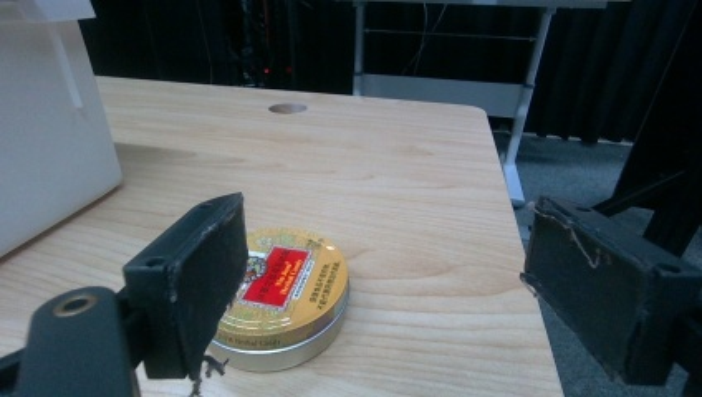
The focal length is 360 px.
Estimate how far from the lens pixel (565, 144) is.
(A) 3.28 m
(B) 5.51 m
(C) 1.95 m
C
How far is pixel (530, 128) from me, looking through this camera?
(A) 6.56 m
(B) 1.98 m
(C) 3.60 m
B
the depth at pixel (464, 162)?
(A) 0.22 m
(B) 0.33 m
B
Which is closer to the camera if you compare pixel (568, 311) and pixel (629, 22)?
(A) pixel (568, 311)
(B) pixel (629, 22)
A
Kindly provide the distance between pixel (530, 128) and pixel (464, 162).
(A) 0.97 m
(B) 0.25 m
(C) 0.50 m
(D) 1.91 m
D
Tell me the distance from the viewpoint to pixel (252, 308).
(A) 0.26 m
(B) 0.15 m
B
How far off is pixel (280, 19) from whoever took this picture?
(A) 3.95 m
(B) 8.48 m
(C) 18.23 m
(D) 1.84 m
D
